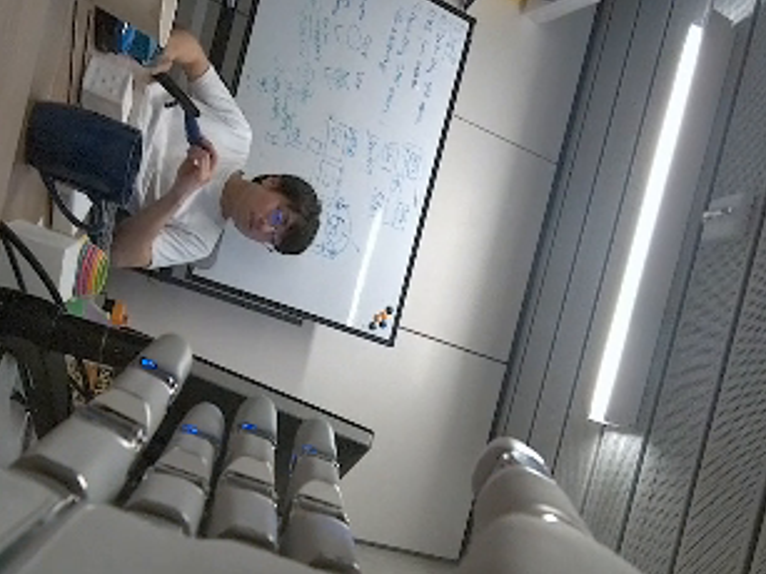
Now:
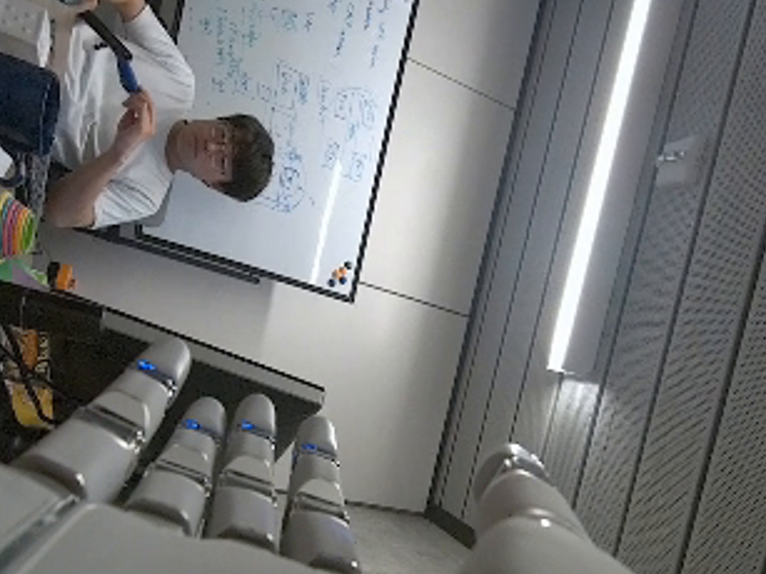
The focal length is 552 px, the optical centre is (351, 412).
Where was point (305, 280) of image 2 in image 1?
[345, 323]
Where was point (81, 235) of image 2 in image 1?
[138, 275]
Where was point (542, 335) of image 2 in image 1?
[583, 385]
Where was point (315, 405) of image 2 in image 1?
[361, 447]
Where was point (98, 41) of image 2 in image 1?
[169, 99]
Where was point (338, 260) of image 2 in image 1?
[379, 305]
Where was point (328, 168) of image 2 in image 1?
[372, 217]
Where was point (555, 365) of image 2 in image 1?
[596, 415]
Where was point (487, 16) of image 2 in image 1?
[531, 75]
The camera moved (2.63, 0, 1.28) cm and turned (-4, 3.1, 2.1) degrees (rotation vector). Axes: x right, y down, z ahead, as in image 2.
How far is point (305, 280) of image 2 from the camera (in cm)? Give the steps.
In image 1: (345, 323)
Lens distortion: small, but non-square pixels can throw off triangulation
Depth by eye ~ 204.2 cm
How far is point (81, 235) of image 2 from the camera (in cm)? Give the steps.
In image 1: (138, 275)
Lens distortion: small, but non-square pixels can throw off triangulation
Depth by eye ~ 193.5 cm
